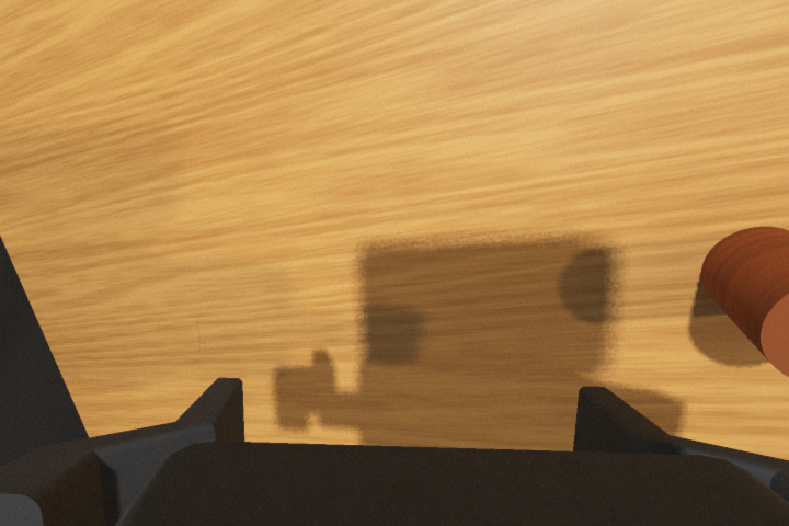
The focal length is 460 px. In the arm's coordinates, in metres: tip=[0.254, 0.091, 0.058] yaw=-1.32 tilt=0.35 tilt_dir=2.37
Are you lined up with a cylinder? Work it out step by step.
Cylinder: pixel (767, 294)
Where the gripper would land: (450, 298)
Error right in the image ≈ 0.076 m
Error up in the image ≈ 0.028 m
Image right, in the arm's axes = (cos(yaw), sin(yaw)) = (cos(-1.32), sin(-1.32)) = (0.248, -0.969)
Image up, in the arm's axes = (-sin(yaw), cos(yaw)) = (0.969, 0.248)
Move = error right × image right + error up × image up = 0.076 × (0.248, -0.969) + 0.028 × (0.969, 0.248) = (0.046, -0.067) m
New position = tip + move = (0.254, 0.091) + (0.046, -0.067) = (0.300, 0.024) m
Distance to move = √(0.046² + (-0.067)²) = 0.081 m
Lined up (within 0.02 m)? 0.081 ≥ 0.02, so no
